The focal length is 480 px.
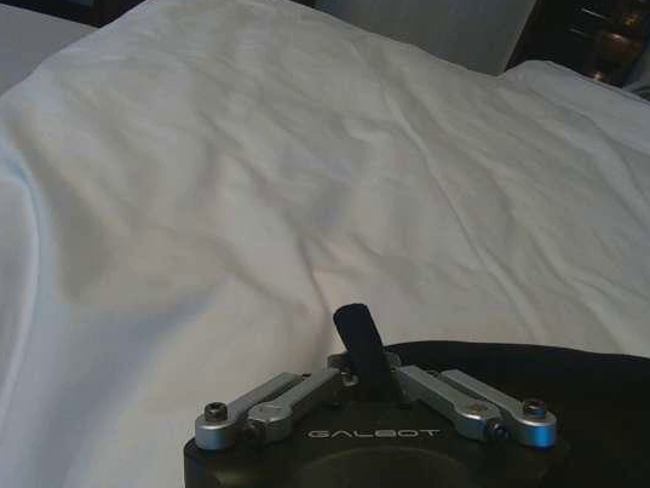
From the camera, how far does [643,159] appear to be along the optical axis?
2.696 feet

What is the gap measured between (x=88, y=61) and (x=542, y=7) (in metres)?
3.466

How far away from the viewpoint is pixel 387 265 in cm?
31.7

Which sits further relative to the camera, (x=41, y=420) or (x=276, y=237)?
(x=276, y=237)

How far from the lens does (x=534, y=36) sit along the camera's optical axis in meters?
3.272

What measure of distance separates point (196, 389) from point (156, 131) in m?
0.250

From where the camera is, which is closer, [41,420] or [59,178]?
[41,420]

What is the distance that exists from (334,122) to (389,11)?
119.57 inches

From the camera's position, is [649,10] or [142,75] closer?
[142,75]

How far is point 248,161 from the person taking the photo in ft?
1.266

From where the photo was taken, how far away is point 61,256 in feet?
0.749

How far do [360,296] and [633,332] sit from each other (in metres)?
0.235

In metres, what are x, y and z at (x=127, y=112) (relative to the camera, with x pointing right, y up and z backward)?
(-0.161, 0.108, -0.394)

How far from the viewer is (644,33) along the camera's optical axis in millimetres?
2200

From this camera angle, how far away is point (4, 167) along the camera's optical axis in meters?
0.276

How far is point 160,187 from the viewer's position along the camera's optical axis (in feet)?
1.050

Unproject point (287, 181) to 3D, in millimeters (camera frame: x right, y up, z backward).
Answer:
(-29, 50, -379)

